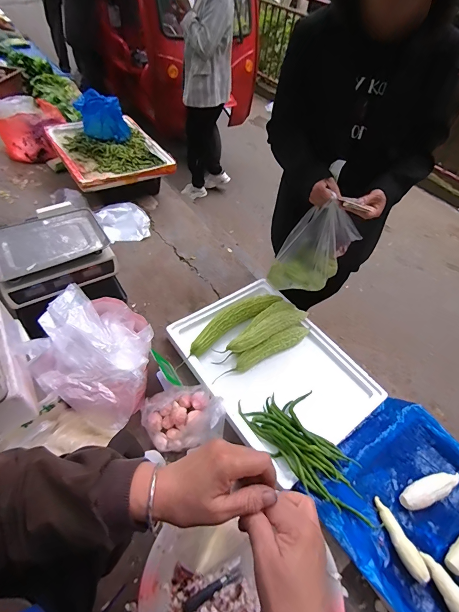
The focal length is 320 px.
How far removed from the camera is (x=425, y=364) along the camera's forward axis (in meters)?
1.975

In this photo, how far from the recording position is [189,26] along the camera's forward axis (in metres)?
1.719

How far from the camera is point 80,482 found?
30.2 centimetres

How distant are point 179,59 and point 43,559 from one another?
2.704 m

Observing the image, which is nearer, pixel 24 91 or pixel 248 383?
pixel 248 383

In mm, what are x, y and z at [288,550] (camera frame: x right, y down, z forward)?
(50, 205, 269)

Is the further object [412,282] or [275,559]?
[412,282]

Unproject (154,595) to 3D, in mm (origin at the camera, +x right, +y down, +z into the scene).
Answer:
(-146, 566, 627)

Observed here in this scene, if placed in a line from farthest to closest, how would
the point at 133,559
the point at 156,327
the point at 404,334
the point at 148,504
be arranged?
the point at 404,334
the point at 156,327
the point at 133,559
the point at 148,504

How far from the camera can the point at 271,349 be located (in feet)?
3.403

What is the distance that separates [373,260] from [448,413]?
1.140 meters

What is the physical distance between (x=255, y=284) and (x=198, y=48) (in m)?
1.463

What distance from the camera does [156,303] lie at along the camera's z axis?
119.3 centimetres

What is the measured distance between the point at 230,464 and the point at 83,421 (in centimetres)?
64.5

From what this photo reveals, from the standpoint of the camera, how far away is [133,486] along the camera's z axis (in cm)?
30.7

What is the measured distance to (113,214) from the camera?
4.631 ft

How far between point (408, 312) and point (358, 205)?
1.767m

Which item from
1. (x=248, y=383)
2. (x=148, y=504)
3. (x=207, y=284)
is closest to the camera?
(x=148, y=504)

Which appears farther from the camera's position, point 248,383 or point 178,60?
point 178,60

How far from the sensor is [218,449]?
1.018ft

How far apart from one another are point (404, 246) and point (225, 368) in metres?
2.187

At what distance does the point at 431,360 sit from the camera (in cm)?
201.2

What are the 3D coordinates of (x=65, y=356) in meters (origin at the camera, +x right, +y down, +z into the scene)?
(-0.397, 0.122, 0.777)
